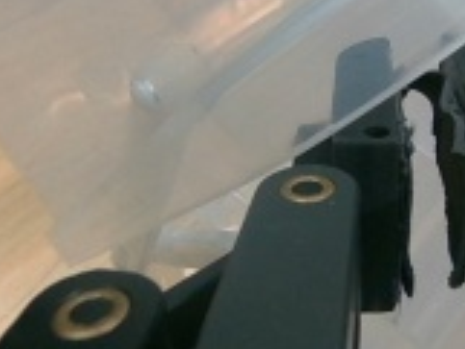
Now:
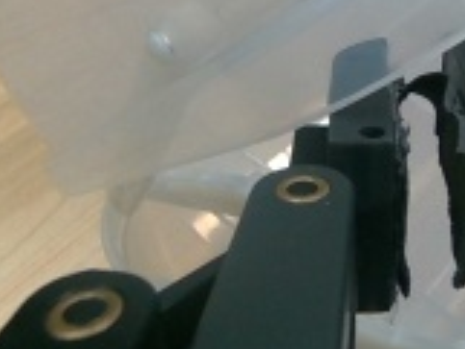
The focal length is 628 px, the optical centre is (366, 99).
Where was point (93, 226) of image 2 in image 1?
hidden
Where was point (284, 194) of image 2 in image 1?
on the gripper
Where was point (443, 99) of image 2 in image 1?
on the gripper
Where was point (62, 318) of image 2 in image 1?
on the gripper
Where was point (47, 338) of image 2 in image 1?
on the gripper
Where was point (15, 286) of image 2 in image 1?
out of view
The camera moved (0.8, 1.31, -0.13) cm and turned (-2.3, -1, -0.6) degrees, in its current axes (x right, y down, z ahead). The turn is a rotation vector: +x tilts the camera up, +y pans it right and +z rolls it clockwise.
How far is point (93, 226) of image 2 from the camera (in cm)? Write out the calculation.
Same point in image 1: hidden, so can't triangulate
Depth ≈ 31.2 cm
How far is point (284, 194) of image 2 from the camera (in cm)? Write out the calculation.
Same point in image 1: it moves with the camera, so can't triangulate
Depth ≈ 7.5 cm
